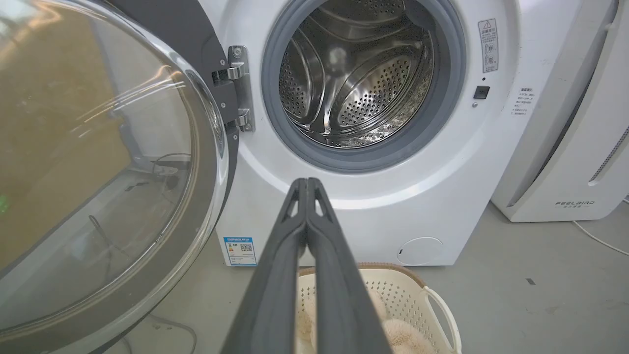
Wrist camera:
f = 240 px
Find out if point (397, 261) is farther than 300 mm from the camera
yes
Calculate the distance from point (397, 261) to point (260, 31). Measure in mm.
about 595 mm
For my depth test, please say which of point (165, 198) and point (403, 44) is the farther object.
point (403, 44)
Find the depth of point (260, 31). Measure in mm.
about 355 mm
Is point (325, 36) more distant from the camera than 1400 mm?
no
